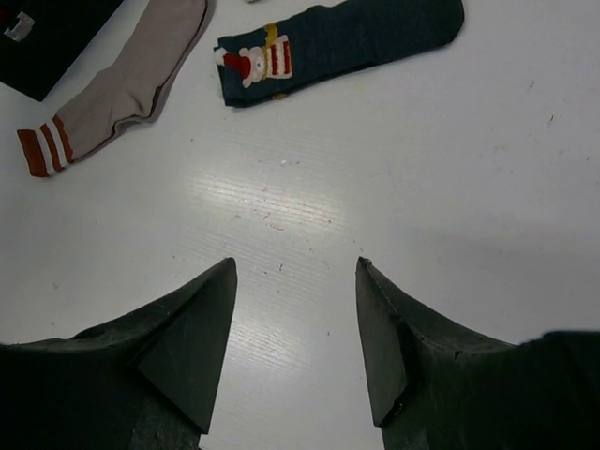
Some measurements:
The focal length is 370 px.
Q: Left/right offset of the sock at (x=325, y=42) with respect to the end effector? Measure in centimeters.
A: 2.1 centimeters to the right
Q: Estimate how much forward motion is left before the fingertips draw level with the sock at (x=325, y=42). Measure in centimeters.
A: around 29.1 centimeters
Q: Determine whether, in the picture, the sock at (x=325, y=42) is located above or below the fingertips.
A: above
